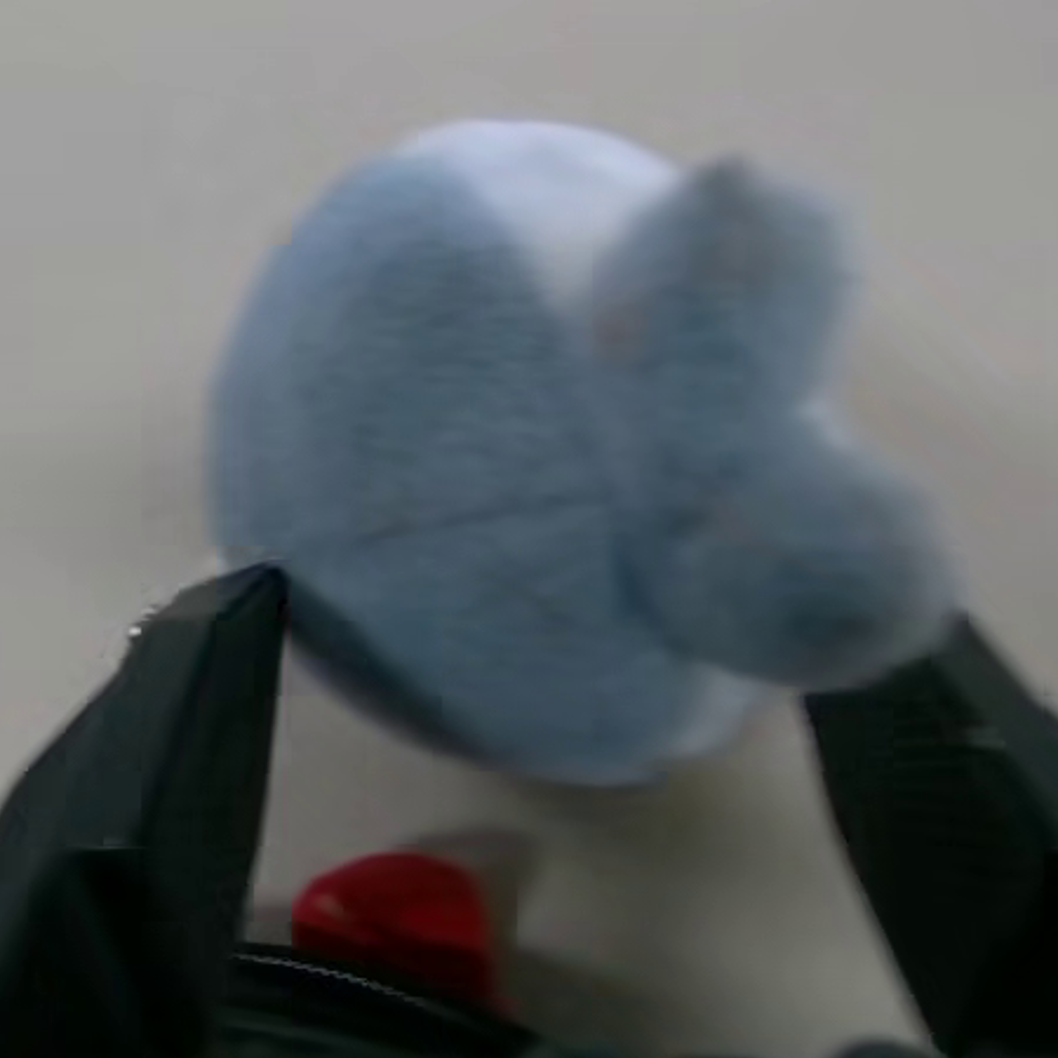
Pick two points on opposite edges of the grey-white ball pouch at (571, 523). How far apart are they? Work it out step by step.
Physical span ~ 6.8 cm
Endpoints: (440, 129), (654, 769)
Apparent span = sqrt((654 - 440)**2 + (769 - 129)**2) = 675 px
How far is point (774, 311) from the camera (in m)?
0.067
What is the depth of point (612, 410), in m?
0.076
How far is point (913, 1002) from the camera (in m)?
0.077
